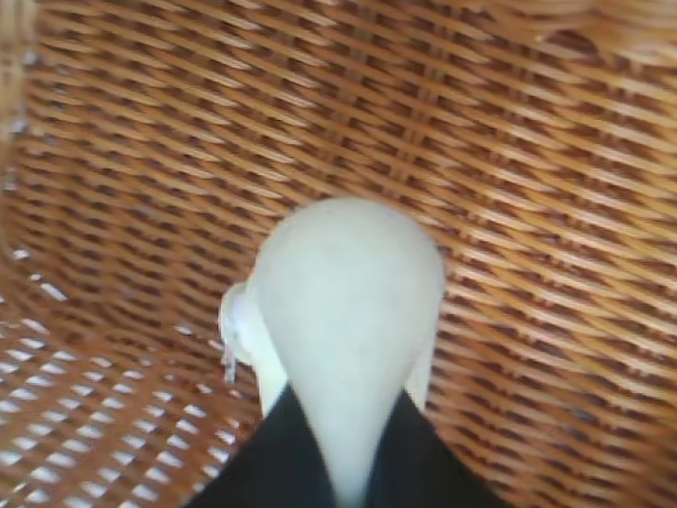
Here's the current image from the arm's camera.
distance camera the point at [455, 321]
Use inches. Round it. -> ~7 in
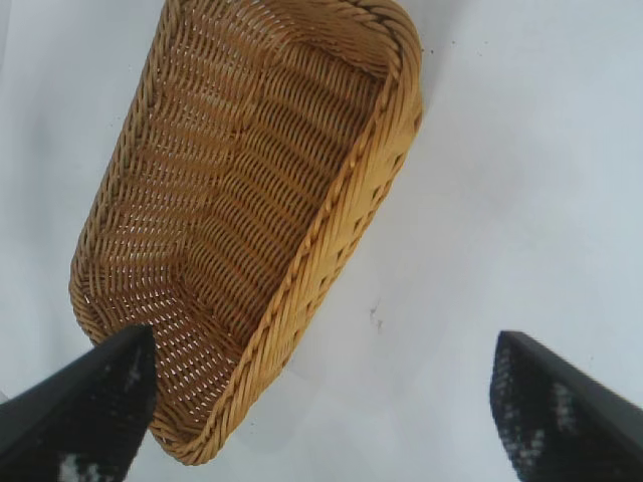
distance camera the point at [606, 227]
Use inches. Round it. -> ~10 in
